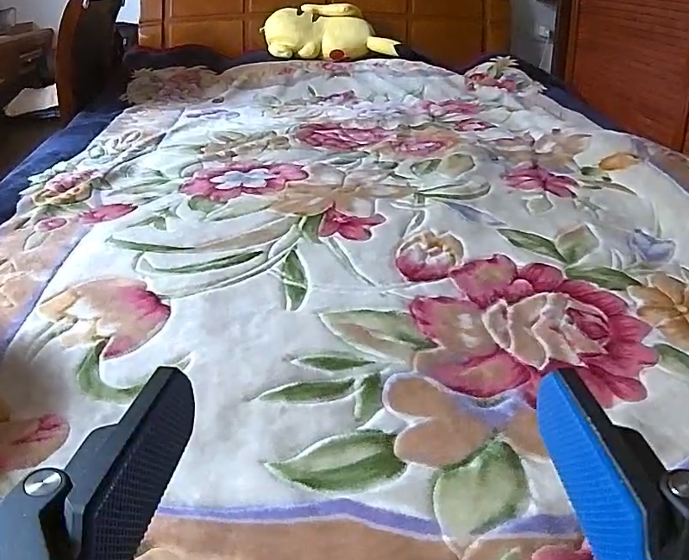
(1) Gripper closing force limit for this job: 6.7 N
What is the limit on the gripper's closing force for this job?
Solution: The gripper's closing force is limited to 6.7 N.
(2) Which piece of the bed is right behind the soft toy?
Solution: The wooden headboard.
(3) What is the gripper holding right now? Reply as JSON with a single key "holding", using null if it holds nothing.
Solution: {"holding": null}
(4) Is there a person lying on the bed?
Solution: No, there isn't.
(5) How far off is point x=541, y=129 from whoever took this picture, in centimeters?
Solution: 118.0 cm
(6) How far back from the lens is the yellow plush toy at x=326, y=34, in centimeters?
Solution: 172.1 cm
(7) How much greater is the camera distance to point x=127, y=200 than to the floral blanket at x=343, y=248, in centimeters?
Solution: 11.8 cm
